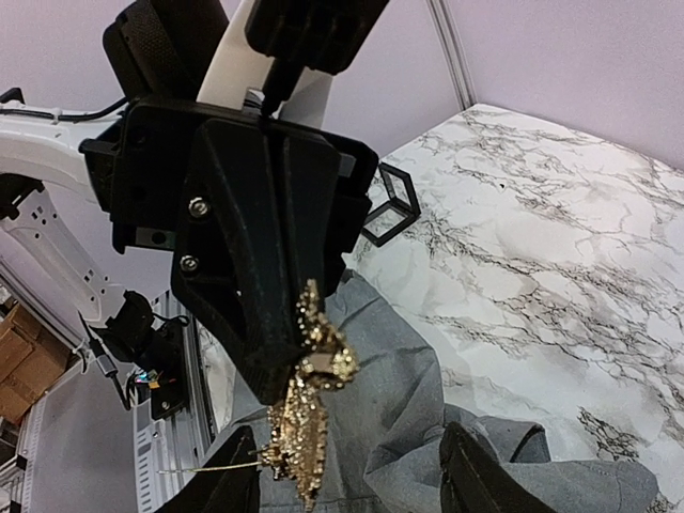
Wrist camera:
Of the two, the spot at (77, 393) and the garment located at (428, 364), the farther is the spot at (77, 393).
Of the two, the spot at (417, 311) and the brooch located at (307, 422), the farther is the spot at (417, 311).
Of the two, the spot at (311, 357) and the spot at (46, 138), the farther is the spot at (46, 138).
Of the two, the spot at (293, 311) and the spot at (529, 44), the farther is the spot at (529, 44).
